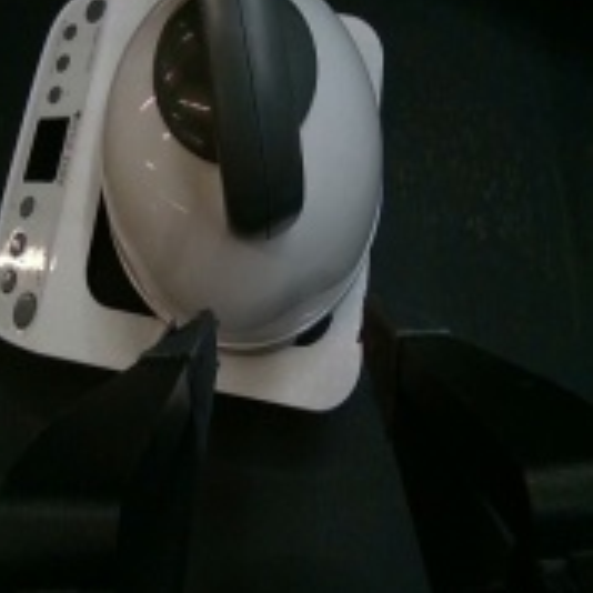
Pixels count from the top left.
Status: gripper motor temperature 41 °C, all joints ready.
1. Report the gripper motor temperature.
41 °C
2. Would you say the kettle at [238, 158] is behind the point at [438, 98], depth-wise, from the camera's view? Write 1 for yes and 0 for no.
0
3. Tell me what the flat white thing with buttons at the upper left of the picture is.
It looks like the white base of an electric appliance, with a control panel of round grey buttons and a small dark display.
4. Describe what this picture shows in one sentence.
A white kettle with a dark handle sits on a white base with buttons on a dark surface, with two black gripper fingers reaching in from the bottom.
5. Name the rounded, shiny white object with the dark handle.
A white kettle
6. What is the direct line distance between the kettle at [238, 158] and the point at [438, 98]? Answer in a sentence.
The segment joining the kettle at [238, 158] and the point at [438, 98] has a length of 19.3 centimeters.
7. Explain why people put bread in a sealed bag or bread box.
It keeps the bread from drying out and going stale too quickly.
